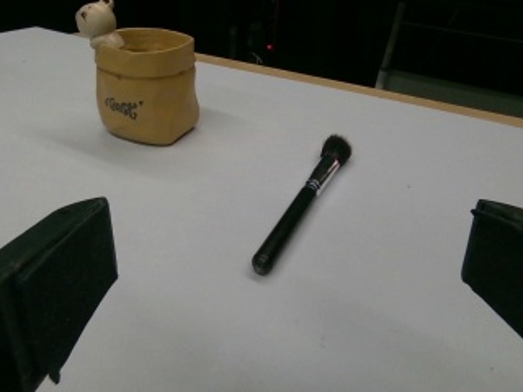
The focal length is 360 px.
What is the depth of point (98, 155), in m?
0.282
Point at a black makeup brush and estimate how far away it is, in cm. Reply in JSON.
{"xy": [337, 151], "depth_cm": 27.0}
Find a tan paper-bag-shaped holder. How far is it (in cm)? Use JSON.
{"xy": [147, 71], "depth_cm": 25.7}
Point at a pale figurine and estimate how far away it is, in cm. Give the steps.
Location: (97, 22)
Opposite edges: (80, 31), (115, 22)
Size in the image = √((115 - 80)² + (31 - 22)²) = 36 px
Physical size ≈ 2.6 cm
Distance from the camera = focal length × physical size / size in the image = 360 × 2.6 / 36 = 26.0 cm
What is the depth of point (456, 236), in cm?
21.7
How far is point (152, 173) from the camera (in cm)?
26.3
